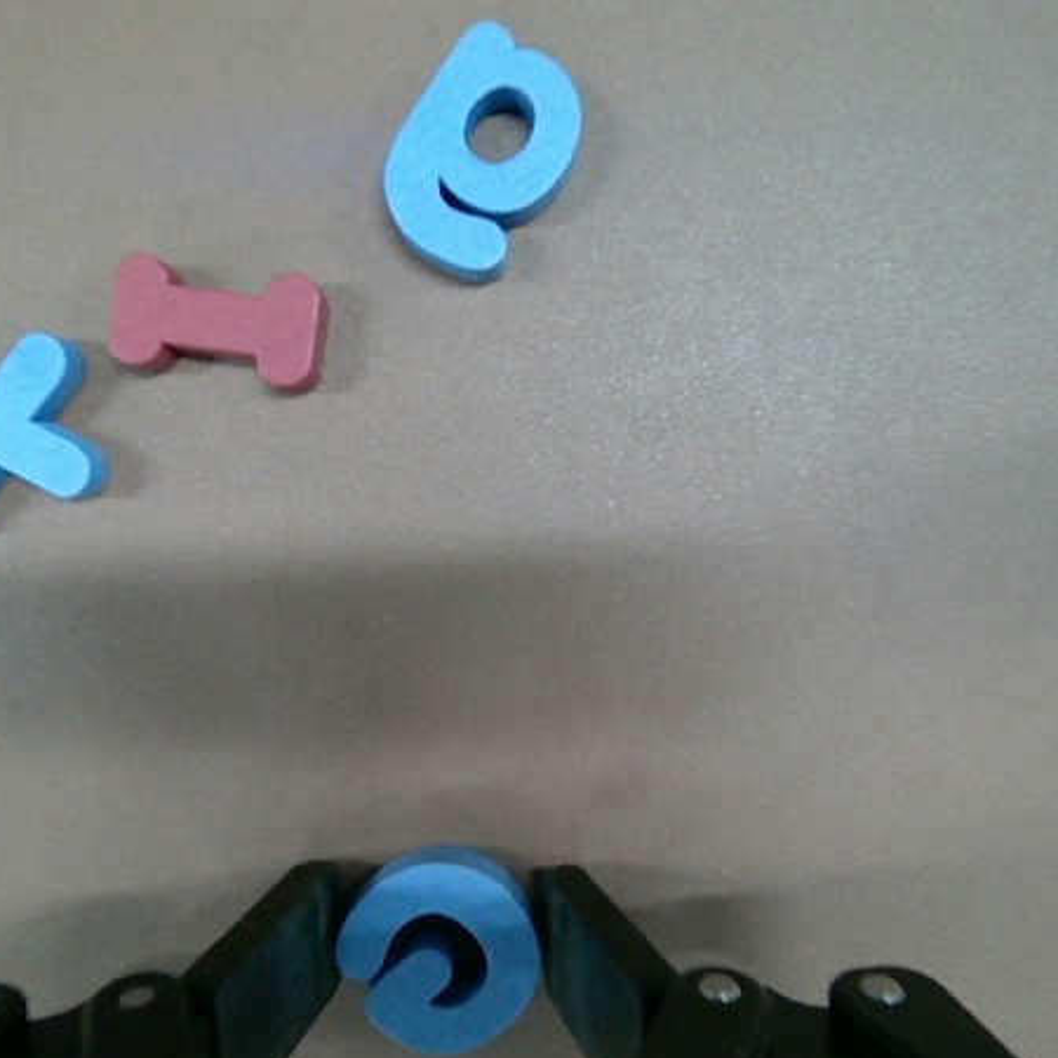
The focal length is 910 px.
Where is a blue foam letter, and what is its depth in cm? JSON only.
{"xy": [452, 198], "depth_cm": 13.8}
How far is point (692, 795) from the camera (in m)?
0.148
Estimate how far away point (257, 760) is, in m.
0.150
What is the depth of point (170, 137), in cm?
14.3
